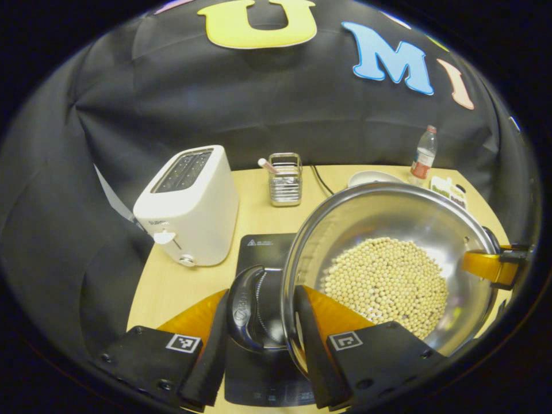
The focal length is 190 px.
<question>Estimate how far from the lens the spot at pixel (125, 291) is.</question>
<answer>About 0.340 m</answer>
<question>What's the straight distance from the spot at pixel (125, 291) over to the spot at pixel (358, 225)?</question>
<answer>About 0.605 m</answer>
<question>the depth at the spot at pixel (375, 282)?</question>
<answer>About 0.176 m</answer>
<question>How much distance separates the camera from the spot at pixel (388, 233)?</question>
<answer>About 0.220 m</answer>
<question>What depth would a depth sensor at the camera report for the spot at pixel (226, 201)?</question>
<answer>About 0.345 m</answer>
